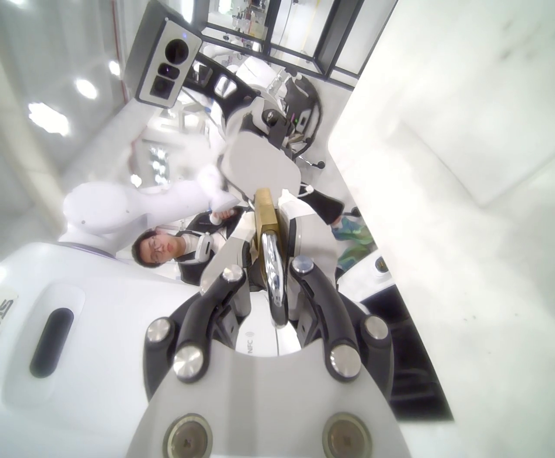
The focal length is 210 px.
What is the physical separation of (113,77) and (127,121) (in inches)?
32.70

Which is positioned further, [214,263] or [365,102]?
[365,102]

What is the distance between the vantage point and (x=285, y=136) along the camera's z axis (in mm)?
166

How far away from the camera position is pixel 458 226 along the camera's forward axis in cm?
21.7

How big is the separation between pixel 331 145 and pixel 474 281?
39.9 centimetres

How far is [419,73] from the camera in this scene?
0.282 metres

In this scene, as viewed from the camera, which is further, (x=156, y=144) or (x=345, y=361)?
(x=156, y=144)

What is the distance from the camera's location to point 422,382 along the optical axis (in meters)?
0.505

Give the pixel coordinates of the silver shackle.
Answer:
(275, 264)

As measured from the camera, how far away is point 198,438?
1.76 inches

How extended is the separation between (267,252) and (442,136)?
279 millimetres

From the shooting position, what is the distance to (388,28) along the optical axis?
1.140ft

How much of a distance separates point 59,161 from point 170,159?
6.205 ft

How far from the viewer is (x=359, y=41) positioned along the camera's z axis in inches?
47.50

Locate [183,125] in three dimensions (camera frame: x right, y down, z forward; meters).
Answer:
(-2.050, -2.121, 4.590)

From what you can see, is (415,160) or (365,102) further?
(365,102)

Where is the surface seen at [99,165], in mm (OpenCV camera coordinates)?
(-3248, -994, 3683)

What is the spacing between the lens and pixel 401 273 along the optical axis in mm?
279
